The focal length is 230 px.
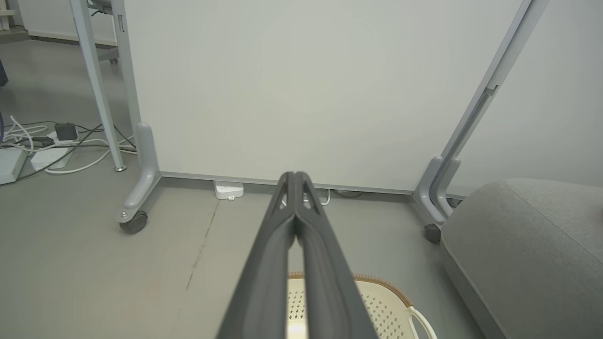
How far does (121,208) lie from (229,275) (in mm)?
347

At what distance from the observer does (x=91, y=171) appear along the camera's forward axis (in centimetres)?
79.6

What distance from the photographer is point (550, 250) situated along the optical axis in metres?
0.387

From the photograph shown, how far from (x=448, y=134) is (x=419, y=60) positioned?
0.946 feet

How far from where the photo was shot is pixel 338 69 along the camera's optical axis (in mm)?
621

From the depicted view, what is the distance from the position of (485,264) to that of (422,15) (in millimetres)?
612

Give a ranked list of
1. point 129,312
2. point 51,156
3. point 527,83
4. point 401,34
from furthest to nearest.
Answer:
1. point 51,156
2. point 527,83
3. point 401,34
4. point 129,312

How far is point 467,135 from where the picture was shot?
0.773 m

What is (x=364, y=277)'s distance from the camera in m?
0.463

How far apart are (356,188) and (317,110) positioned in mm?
343

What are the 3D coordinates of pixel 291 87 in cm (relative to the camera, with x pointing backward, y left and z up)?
(-63.5, 2.8, 20.5)

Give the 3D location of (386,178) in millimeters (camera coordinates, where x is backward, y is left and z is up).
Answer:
(-843, -308, -63)

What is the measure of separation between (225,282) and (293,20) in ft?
2.163

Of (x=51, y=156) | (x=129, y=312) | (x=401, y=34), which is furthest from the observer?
(x=51, y=156)

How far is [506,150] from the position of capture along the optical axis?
82.1 cm

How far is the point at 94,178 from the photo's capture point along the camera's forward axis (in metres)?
0.768

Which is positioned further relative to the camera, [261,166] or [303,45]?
[261,166]

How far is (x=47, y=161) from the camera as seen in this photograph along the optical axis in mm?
774

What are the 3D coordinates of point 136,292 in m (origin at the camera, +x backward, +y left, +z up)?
(-0.501, 0.376, -0.298)

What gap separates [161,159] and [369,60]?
2.255 feet

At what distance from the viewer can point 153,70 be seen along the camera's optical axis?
57.9cm

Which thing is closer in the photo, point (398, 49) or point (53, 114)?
point (398, 49)

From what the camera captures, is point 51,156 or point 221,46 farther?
point 51,156
